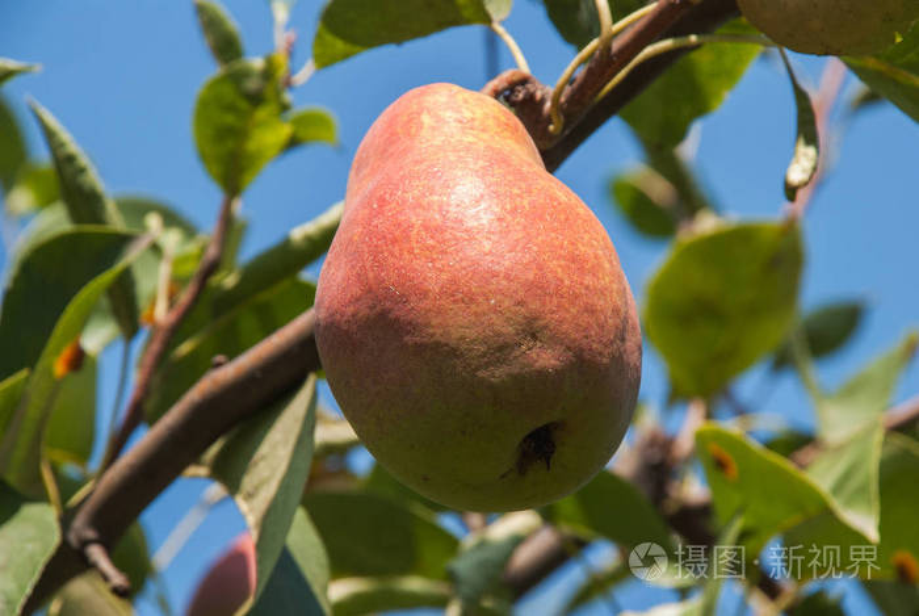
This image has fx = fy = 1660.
How wide is the thin twig at 168,331 where the fingers would close on it in cm?
0.5 cm
How wide must the gripper open to fit around the tree branch at 183,441 in cm?
1.2 cm
I'm wondering whether the ripe pear at 473,309 is less wide than 10 cm.
yes
